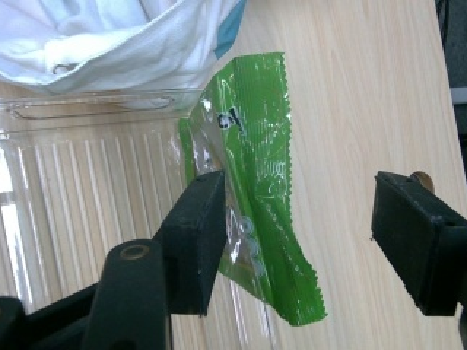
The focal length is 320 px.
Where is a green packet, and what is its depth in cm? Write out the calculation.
Pixel: (235, 130)
Edge pixels: (226, 66), (266, 302)
Size in the image = √((266 − 226)² + (302 − 66)²) = 239 px
Real size ≈ 10.3 cm
Depth = focal length × real size ÷ size in the image = 320 × 10.3 ÷ 239 = 13.8 cm
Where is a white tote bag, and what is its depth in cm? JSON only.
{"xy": [59, 47], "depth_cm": 16.5}
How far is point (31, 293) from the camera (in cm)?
21.7
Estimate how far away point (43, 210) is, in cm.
22.2
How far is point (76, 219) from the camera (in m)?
0.230
